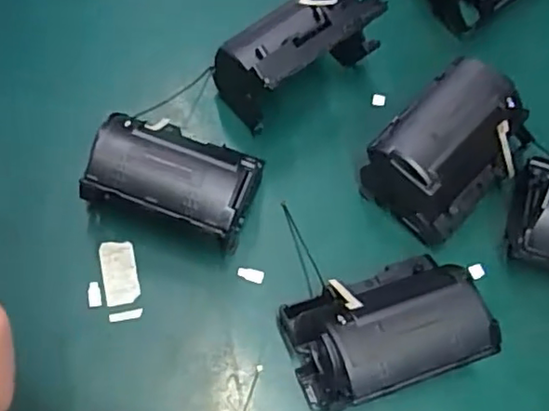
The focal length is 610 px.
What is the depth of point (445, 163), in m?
0.246
